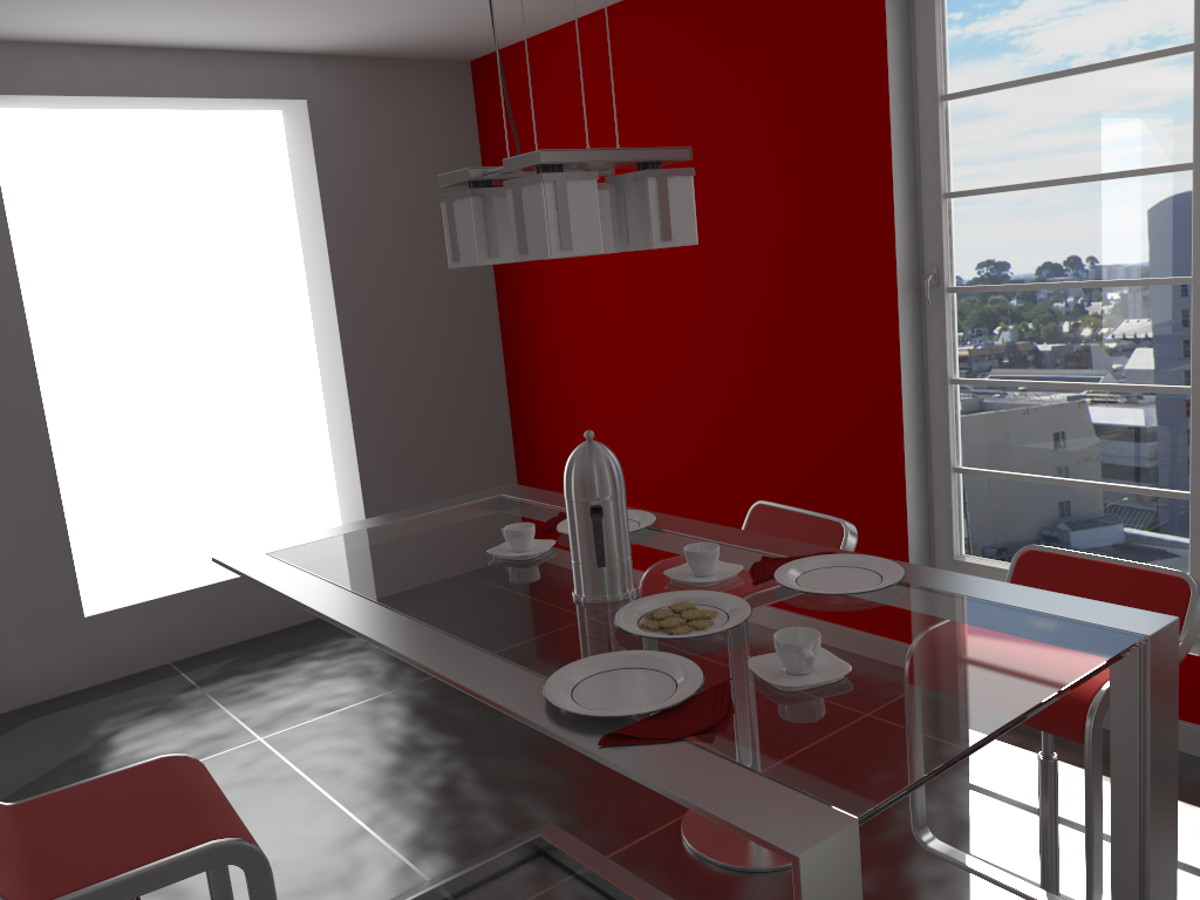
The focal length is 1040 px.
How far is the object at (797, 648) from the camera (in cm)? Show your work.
Edges: (797, 626), (797, 675)
Physical span ≈ 6.4 cm
Span in the image = 675 − 626 = 49 px
Depth = focal length × physical span ÷ span in the image = 1040 × 6.4 ÷ 49 = 135.8 cm
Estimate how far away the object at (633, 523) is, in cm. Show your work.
Edges: (559, 522), (655, 520)
Physical span ≈ 20.6 cm
Span in the image = √((655 − 559)² + (522 − 520)²) = 96 px
Depth = focal length × physical span ÷ span in the image = 1040 × 20.6 ÷ 96 = 223.2 cm
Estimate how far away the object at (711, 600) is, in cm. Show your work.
Edges: (614, 620), (751, 609)
Physical span ≈ 21.4 cm
Span in the image = √((751 − 614)² + (620 − 609)²) = 137 px
Depth = focal length × physical span ÷ span in the image = 1040 × 21.4 ÷ 137 = 162.5 cm
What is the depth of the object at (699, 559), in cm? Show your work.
Edges: (702, 541), (702, 577)
Physical span ≈ 6.4 cm
Span in the image = 577 − 541 = 36 px
Depth = focal length × physical span ÷ span in the image = 1040 × 6.4 ÷ 36 = 184.9 cm
